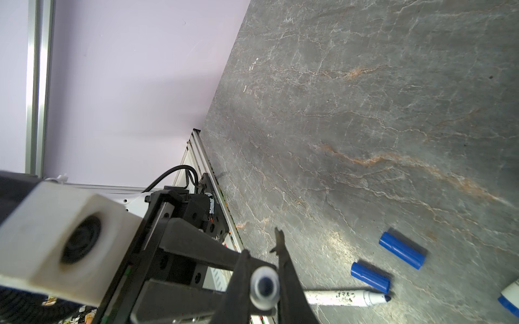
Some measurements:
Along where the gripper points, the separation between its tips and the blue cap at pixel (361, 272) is 6 cm.
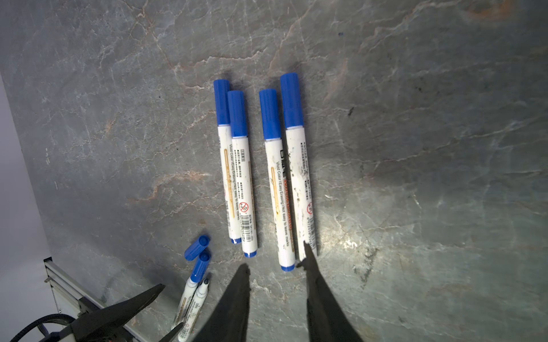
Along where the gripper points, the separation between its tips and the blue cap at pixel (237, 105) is 10 cm.
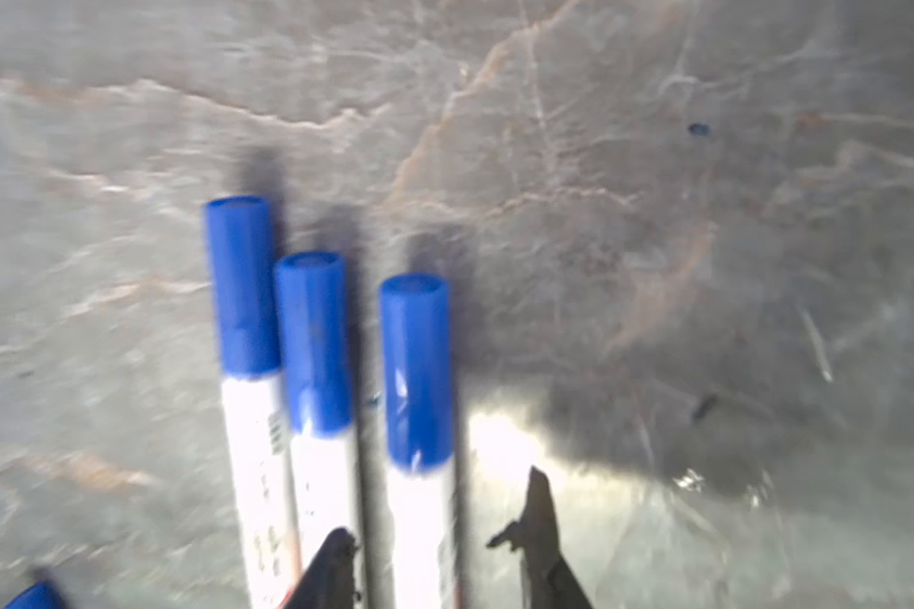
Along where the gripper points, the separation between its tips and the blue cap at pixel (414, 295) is 2 cm.
